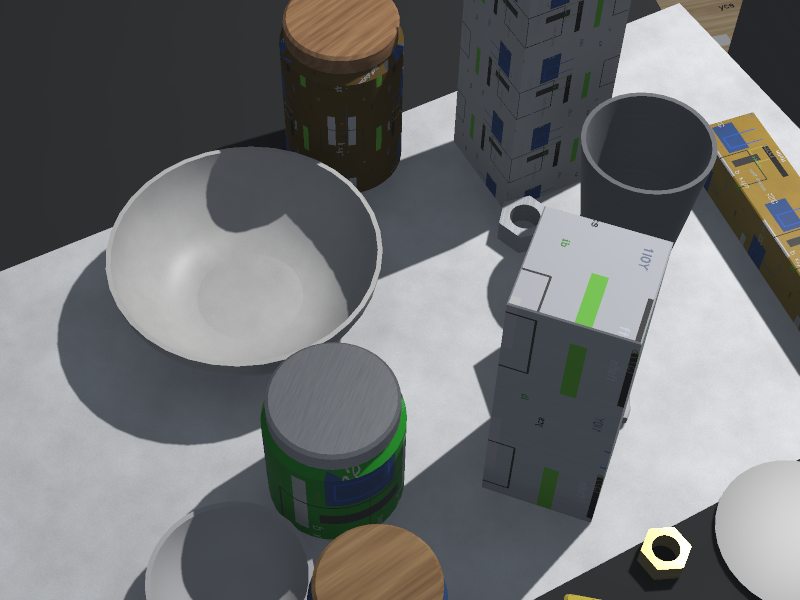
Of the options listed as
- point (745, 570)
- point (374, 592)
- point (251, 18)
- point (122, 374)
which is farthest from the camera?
point (251, 18)

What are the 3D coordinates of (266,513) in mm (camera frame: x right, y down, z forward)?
(-75, 121, 790)

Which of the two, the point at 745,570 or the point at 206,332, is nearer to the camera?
the point at 745,570

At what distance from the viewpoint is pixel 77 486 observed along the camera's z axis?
2.715 feet

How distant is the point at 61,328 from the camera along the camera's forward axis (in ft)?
2.929

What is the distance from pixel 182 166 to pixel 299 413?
234 millimetres

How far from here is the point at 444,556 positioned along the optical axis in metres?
0.805

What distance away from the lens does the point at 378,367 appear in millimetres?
764

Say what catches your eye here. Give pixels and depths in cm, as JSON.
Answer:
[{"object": "bowl", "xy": [243, 259], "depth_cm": 92.2}, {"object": "cup", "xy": [646, 160], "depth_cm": 90.9}]

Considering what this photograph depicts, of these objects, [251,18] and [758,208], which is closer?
[758,208]

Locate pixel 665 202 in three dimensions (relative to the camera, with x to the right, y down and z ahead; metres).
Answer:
(0.158, -0.058, 0.833)

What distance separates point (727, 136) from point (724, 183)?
33mm

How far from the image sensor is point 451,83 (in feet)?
3.359

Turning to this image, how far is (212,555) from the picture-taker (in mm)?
797

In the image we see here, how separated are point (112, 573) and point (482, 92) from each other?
1.250 feet

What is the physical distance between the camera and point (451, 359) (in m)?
0.884

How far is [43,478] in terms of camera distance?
830mm

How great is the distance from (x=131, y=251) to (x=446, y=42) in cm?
30.6
